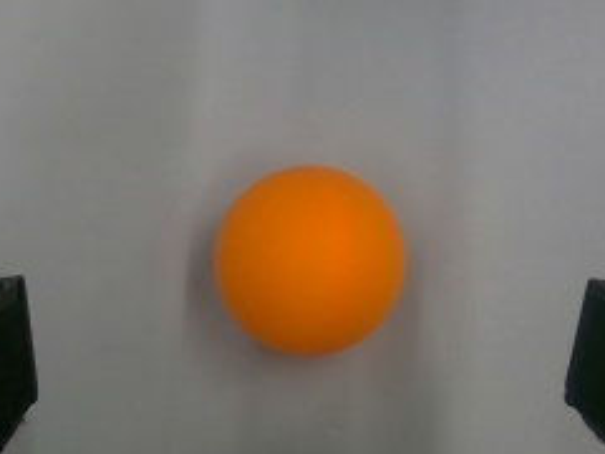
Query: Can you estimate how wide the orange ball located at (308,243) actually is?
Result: 3.8 centimeters
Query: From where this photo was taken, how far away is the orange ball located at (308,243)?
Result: 10.5 centimeters
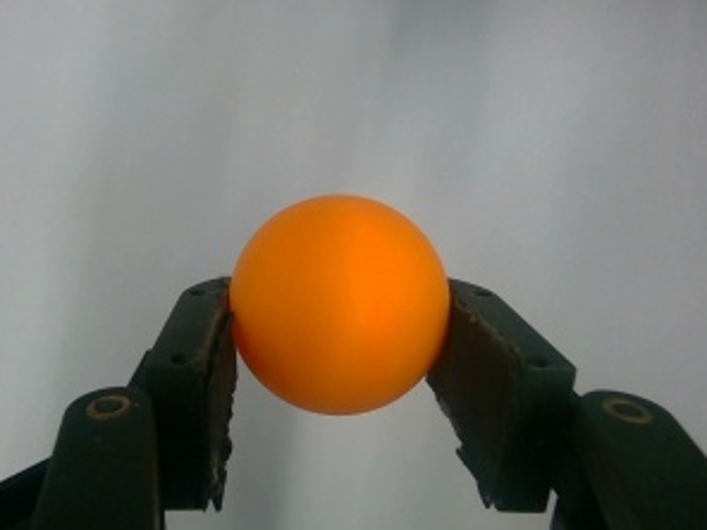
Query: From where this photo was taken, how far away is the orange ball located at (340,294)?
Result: 7.4 centimeters
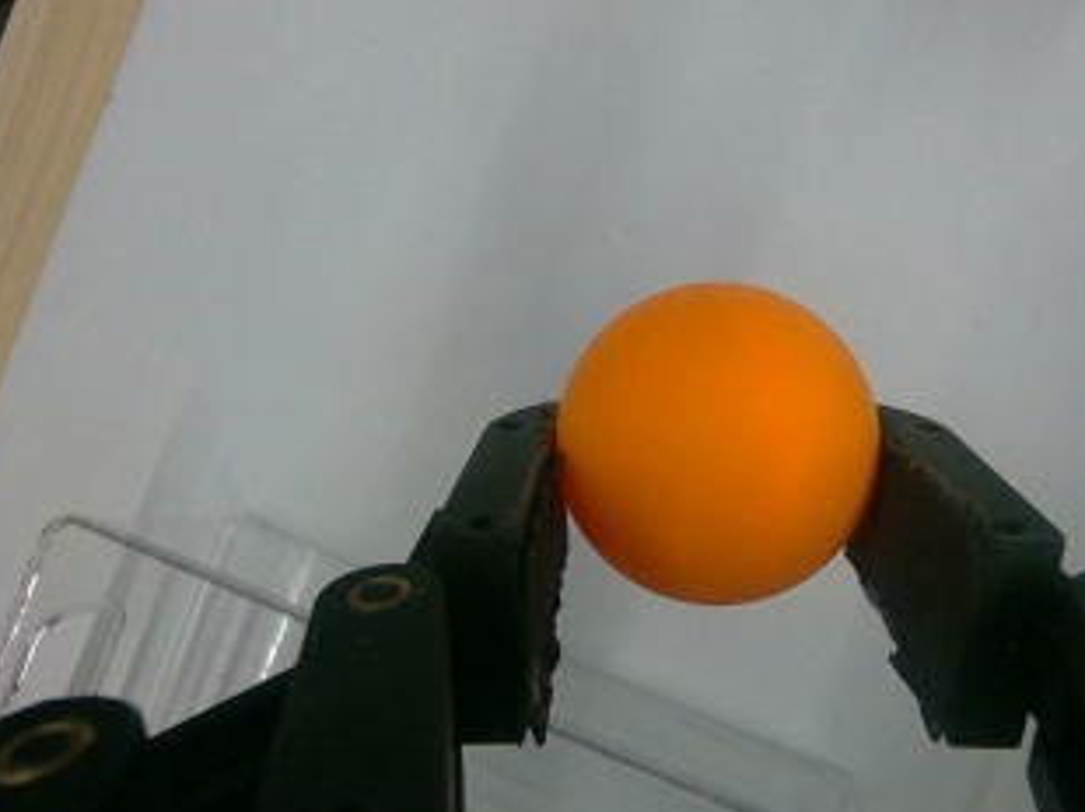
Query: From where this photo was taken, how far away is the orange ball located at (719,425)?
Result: 7.5 centimeters
